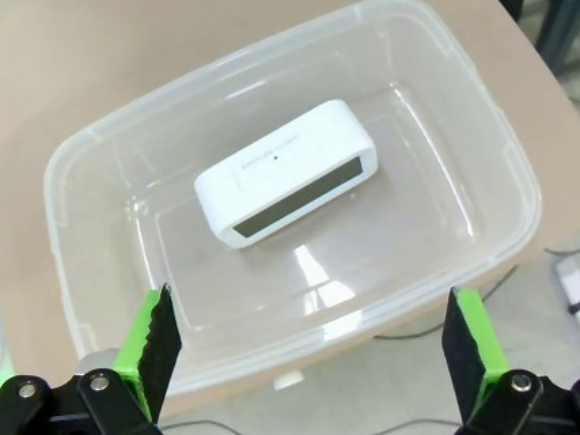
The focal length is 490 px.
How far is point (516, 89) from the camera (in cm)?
41.0
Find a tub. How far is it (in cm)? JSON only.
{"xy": [78, 188], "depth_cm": 38.2}
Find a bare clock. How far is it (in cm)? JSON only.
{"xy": [284, 171], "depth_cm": 35.1}
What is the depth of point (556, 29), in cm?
109.7
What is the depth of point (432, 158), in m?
0.404
